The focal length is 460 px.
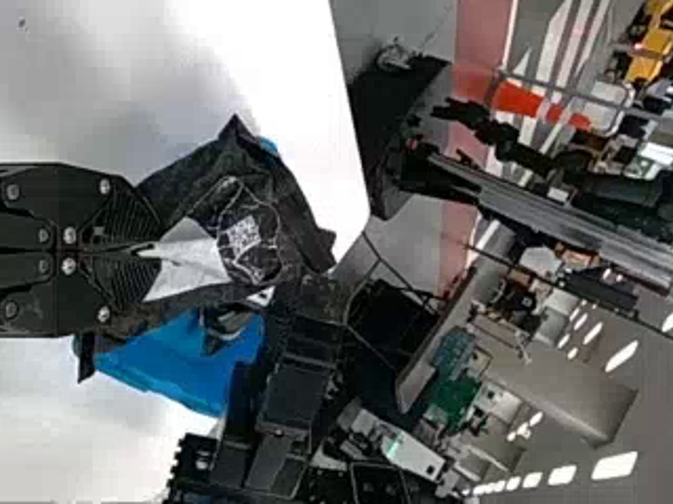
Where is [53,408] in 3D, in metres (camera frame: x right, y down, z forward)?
(-0.274, 0.152, 0.420)

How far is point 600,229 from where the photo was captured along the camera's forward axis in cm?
169.6

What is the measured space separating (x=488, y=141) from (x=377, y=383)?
71.59 inches

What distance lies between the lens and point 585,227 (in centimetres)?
171.5

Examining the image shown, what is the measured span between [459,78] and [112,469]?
120.15 inches

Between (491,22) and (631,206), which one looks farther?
(491,22)

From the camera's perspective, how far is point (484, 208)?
78.91 inches

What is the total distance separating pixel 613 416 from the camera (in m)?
6.346

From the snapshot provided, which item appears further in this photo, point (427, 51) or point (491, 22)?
point (491, 22)

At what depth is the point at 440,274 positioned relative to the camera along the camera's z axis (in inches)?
205.86

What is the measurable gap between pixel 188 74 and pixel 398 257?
339.6 cm

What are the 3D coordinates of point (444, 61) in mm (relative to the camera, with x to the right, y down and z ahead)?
(449, -796, 1926)

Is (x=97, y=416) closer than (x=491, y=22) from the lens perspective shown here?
Yes

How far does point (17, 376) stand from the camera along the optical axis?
1.217ft

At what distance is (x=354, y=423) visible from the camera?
3.734 meters

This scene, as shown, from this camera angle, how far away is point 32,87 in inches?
11.15

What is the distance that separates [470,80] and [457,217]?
1765 mm
